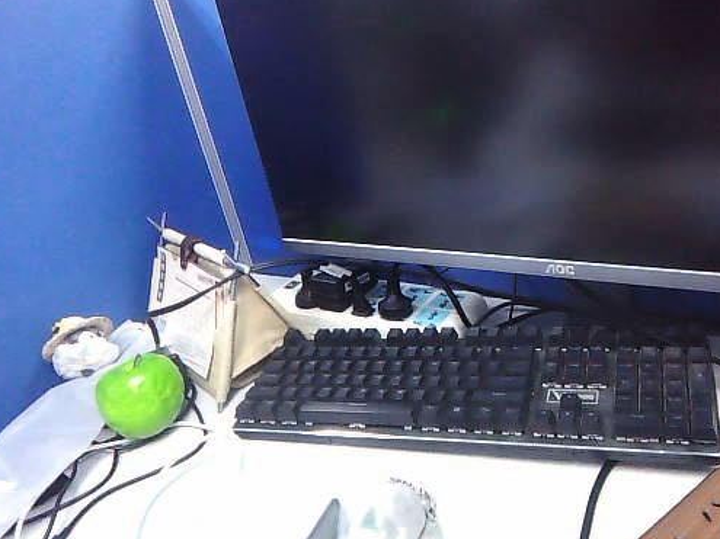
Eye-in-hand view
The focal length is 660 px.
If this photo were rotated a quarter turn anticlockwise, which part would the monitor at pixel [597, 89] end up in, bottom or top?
top

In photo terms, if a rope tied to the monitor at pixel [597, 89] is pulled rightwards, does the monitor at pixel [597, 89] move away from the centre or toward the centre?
away from the centre

